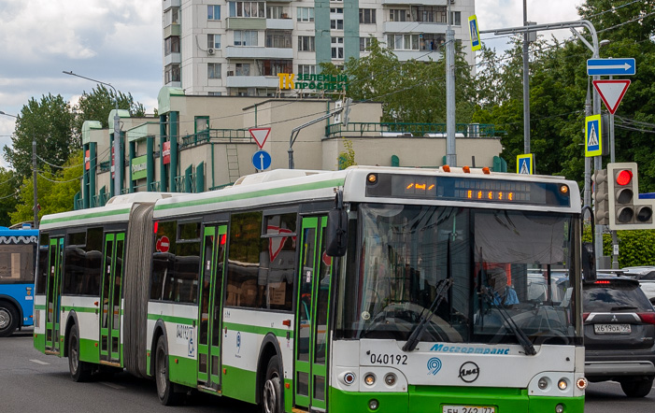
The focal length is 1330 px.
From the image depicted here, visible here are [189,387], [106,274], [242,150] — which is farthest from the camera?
[242,150]

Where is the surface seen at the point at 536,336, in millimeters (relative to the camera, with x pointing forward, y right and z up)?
(11548, 1822, -1134)

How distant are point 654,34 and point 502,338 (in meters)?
64.0

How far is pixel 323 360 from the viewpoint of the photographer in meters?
11.6

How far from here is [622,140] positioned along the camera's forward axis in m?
71.4

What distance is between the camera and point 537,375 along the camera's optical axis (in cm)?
1154

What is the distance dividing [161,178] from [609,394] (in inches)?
2265

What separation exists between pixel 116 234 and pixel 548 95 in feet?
196

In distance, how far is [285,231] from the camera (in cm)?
1320

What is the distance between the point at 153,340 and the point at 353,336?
22.5ft

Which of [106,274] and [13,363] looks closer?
[106,274]

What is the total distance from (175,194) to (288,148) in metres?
47.3

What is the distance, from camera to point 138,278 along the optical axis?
18510mm

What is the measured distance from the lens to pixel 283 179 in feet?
44.9

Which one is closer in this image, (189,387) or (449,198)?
(449,198)

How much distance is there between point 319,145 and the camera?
66471 mm

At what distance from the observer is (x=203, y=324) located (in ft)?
50.9

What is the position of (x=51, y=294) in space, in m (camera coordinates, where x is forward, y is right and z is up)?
(23.20, -4.79, -1.53)

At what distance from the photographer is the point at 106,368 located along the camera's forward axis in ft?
73.3

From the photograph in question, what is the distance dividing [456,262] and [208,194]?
5.41 m

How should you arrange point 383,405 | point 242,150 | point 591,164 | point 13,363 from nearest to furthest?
point 383,405, point 13,363, point 591,164, point 242,150

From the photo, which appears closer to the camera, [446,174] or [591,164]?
[446,174]

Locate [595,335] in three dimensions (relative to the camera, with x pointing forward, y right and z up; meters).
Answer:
(17.52, 3.54, -1.71)
